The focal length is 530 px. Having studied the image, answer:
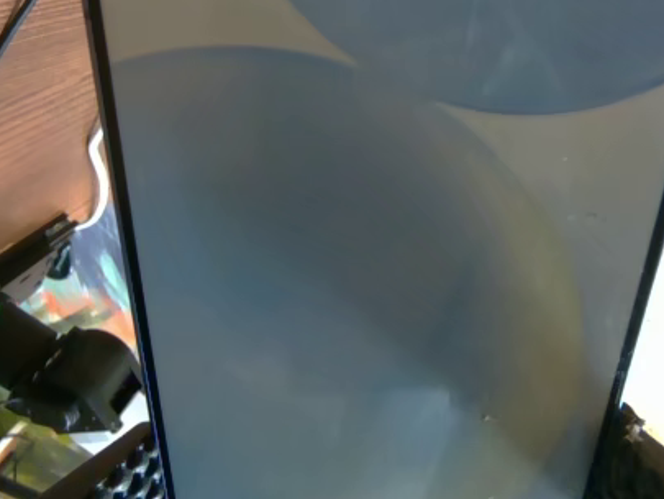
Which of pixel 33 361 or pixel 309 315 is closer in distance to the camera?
pixel 309 315

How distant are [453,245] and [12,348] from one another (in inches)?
19.13

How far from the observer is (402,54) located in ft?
0.21

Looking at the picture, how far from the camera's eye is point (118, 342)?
0.49 metres

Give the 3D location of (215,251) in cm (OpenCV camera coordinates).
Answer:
(-1.6, 0.0, 7.6)

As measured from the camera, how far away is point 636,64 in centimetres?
6.2

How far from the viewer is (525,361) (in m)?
0.08

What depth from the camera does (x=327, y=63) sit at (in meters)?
0.07

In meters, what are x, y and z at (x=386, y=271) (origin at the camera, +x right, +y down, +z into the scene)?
(0.008, 0.003, 0.075)

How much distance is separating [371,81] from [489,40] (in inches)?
0.58

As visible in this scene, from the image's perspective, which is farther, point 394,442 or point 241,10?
point 394,442

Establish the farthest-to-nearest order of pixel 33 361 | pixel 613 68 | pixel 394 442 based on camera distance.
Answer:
1. pixel 33 361
2. pixel 394 442
3. pixel 613 68

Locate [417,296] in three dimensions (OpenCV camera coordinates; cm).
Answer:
(1.2, 0.7, 7.6)

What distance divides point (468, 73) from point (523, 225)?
0.02 m

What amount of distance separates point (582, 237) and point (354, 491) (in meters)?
0.06

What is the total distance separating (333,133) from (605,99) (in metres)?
0.03

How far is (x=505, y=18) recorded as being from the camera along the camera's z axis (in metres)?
0.06

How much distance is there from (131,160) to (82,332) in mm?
464

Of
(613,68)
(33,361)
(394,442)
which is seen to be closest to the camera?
(613,68)

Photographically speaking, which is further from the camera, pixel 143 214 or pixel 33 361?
pixel 33 361

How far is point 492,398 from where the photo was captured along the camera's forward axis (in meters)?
0.08

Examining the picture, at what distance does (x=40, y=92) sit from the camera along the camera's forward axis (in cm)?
38.6

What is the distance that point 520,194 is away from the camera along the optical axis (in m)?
0.07
